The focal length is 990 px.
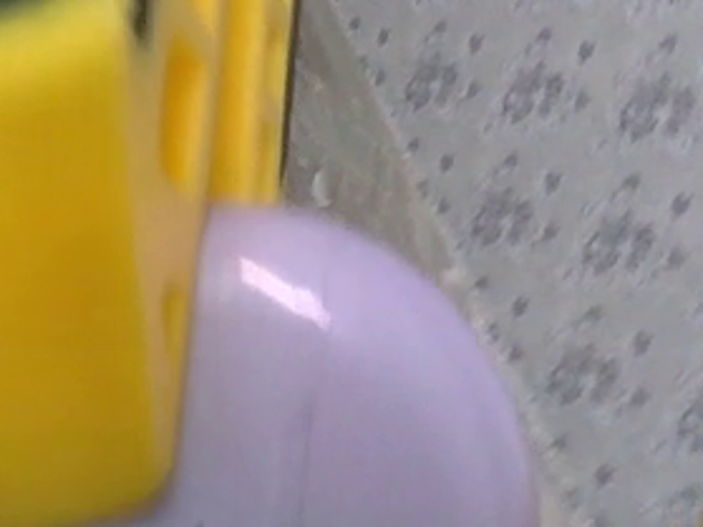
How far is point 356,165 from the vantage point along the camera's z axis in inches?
26.40

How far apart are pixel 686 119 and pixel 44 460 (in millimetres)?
588

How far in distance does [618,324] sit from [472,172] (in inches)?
5.72

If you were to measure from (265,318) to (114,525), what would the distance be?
1.9 cm

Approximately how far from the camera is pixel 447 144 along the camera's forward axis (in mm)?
718

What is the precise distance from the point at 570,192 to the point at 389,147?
13.3 centimetres

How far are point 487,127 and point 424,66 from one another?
0.073 m

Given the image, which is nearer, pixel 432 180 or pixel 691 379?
pixel 691 379

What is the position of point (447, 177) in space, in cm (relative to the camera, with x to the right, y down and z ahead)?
(6.8, -6.3, 71.9)

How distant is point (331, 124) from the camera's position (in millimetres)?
678

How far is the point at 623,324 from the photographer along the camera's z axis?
0.633 meters

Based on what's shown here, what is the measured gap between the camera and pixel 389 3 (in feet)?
2.469

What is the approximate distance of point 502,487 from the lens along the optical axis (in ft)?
0.256

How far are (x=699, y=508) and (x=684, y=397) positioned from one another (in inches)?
2.46

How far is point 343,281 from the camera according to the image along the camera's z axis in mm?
76

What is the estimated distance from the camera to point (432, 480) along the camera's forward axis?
0.248ft

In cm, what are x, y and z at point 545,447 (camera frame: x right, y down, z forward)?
(12.2, 11.5, 65.6)

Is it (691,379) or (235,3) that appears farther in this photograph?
(691,379)

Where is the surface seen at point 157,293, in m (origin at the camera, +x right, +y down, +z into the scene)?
(-0.013, 0.002, 0.064)

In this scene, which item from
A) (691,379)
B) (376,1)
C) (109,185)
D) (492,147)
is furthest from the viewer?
(376,1)

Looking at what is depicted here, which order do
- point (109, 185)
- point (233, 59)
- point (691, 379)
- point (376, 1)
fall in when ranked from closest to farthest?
point (109, 185)
point (233, 59)
point (691, 379)
point (376, 1)

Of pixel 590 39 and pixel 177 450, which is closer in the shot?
pixel 177 450

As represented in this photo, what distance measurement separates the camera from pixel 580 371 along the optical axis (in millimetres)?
653
